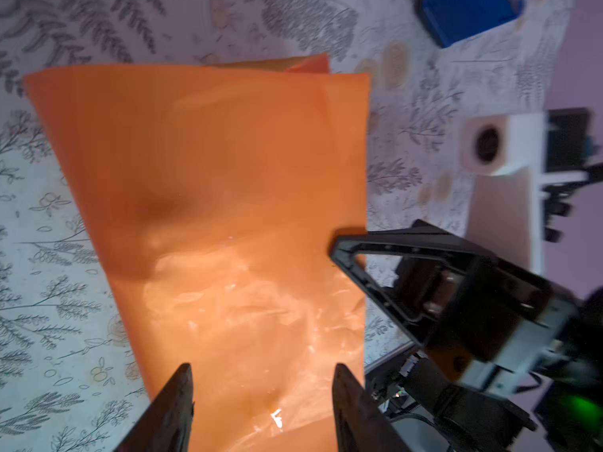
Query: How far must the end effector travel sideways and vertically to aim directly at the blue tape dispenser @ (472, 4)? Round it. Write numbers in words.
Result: Seven inches to the right; six inches up.
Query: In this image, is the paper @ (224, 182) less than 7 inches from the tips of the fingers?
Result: Yes.
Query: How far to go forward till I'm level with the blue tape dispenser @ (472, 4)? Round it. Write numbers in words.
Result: Eight inches.
